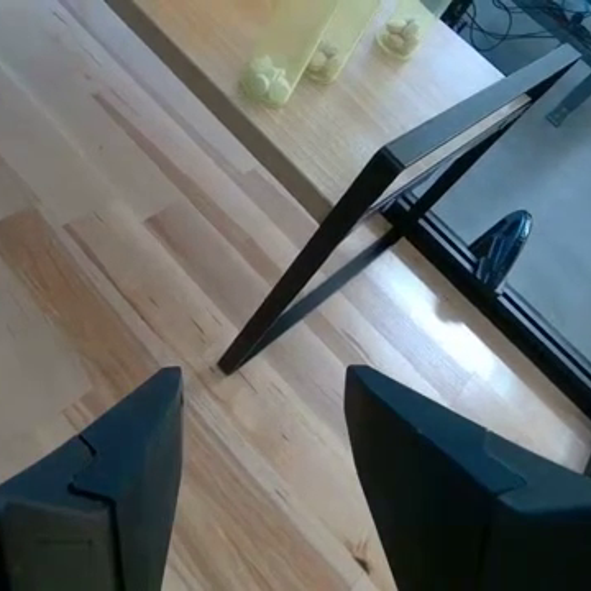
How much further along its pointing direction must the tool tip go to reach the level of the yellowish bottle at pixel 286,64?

Around 0.159 m forward.

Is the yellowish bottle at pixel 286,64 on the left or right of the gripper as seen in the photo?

Hmm, right.

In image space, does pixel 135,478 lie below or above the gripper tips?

Pixel 135,478 appears below the gripper tips in the picture.

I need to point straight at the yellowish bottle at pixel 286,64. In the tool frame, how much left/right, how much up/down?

Shift 0.018 m right and 0.070 m up.

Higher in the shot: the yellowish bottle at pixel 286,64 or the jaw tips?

The yellowish bottle at pixel 286,64 is higher in the shot.

